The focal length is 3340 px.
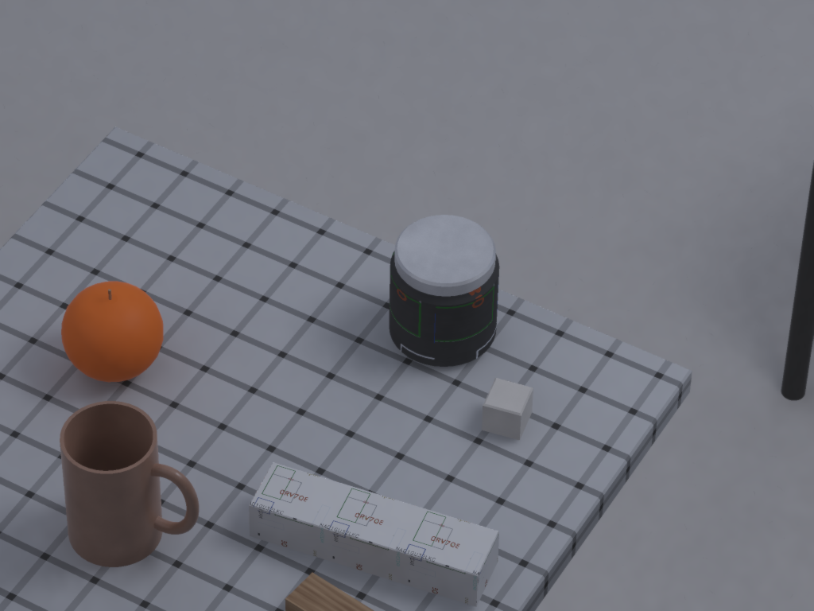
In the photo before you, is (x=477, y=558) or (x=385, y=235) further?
(x=385, y=235)

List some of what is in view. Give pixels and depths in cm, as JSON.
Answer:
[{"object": "mug", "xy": [117, 484], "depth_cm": 253.4}, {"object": "jar", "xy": [443, 291], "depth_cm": 268.8}]

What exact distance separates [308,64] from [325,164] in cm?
18.4

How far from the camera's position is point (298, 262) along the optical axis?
283.6 centimetres

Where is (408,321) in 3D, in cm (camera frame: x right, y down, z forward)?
(0.2, 1.3, 272.3)

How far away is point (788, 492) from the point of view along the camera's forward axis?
3758 mm

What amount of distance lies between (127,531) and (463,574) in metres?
0.26

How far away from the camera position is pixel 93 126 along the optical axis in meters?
4.15

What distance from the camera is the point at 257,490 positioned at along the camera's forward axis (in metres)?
2.61

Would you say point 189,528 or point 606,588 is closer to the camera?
point 189,528

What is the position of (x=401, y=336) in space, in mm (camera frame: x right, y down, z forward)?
(-5, 26, 2746)

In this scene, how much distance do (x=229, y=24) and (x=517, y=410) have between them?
1.70 meters

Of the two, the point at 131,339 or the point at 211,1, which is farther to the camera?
the point at 211,1

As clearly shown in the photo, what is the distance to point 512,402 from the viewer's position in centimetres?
268.6

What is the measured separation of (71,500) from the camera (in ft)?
8.42

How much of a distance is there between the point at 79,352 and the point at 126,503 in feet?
0.62

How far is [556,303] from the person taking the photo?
3955mm

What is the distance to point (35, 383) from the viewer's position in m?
2.73
